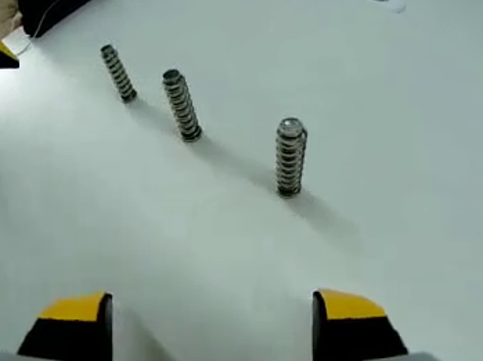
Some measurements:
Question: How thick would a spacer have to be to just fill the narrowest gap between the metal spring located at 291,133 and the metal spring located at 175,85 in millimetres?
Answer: 69 millimetres

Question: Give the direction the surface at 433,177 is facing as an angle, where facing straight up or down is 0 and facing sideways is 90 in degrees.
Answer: 0 degrees

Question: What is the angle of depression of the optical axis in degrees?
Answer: 57 degrees

